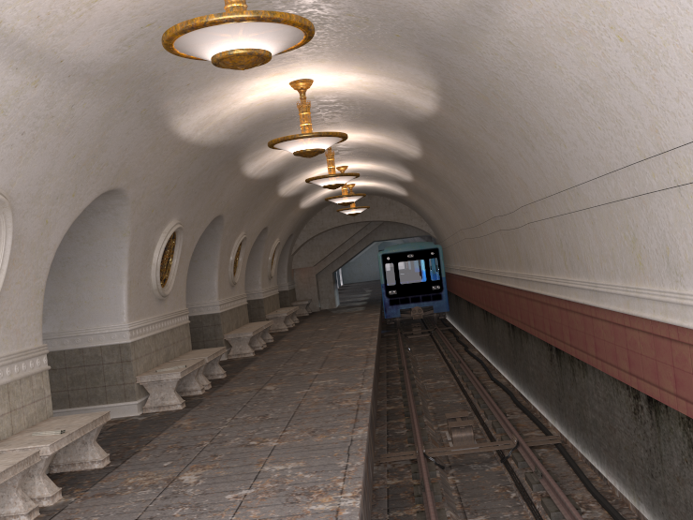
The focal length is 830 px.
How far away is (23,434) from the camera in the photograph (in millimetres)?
7520

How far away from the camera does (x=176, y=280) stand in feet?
45.1

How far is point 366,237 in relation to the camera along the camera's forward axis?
105 ft

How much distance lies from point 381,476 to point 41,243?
503 cm

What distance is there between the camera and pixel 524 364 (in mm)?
14258

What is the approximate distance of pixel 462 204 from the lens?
55.8 feet

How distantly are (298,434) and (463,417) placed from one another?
476 cm

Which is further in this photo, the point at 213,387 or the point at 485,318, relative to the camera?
the point at 485,318

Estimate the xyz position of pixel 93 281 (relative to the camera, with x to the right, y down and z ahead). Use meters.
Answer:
(-3.36, 0.29, 11.12)

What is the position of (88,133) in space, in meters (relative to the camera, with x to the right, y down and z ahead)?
(-2.46, -1.21, 7.99)

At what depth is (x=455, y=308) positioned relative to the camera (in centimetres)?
2830

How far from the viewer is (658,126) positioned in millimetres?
5230

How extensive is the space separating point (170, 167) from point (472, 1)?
591cm

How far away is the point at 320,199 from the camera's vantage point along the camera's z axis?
26.2 meters

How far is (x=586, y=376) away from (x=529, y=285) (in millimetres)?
2706

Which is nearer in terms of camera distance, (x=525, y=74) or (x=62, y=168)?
(x=525, y=74)

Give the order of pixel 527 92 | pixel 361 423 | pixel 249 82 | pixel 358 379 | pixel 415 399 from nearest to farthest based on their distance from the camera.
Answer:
pixel 527 92 < pixel 361 423 < pixel 249 82 < pixel 358 379 < pixel 415 399

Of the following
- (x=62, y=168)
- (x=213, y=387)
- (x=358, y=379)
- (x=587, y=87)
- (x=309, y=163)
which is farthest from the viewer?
(x=309, y=163)

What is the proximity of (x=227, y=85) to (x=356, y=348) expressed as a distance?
7988 millimetres

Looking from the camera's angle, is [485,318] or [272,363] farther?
[485,318]

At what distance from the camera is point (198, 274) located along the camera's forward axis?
56.2 feet

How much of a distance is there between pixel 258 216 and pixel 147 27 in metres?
12.8

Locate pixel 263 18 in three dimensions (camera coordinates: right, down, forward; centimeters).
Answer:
(-51, -147, 507)
